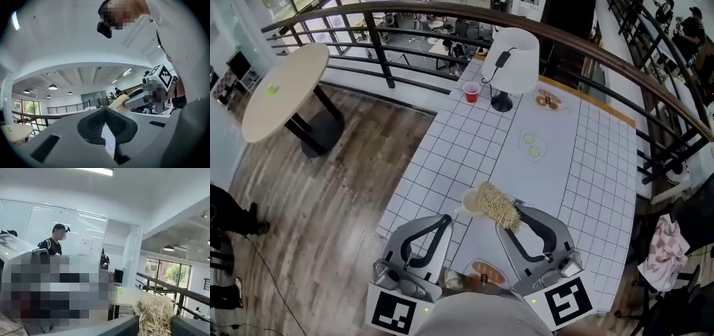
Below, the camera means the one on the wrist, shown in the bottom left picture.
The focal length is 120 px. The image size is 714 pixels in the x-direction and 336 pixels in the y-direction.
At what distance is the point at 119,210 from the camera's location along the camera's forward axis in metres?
3.37

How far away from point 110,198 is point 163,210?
5.361ft

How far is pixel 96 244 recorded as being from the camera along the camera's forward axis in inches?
136.46

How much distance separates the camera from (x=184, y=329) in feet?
0.20

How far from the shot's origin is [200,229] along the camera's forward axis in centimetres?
387.5

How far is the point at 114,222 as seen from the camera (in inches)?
142.70

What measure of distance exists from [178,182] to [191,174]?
42.6 cm

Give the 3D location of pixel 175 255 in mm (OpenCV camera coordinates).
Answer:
(3410, 127, 5253)

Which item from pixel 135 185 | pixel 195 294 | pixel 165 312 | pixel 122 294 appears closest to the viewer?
pixel 165 312

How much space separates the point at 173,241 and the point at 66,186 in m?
4.97

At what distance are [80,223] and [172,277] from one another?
16.345 ft

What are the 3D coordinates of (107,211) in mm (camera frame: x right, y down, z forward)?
(37, -1112, 3392)

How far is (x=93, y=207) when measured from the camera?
341.6 centimetres

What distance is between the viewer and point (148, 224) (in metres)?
3.20

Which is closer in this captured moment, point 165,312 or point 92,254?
point 165,312

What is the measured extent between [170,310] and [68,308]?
5.01 inches

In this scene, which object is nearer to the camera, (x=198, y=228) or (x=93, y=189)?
(x=93, y=189)

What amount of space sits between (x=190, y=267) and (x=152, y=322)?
684.2 cm

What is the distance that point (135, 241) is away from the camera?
3401 millimetres

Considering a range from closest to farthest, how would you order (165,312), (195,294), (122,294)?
(165,312), (195,294), (122,294)

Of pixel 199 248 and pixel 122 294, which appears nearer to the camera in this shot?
pixel 122 294

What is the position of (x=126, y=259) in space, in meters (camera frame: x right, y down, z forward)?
(0.683, 0.228, 3.887)

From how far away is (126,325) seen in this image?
0.08 meters
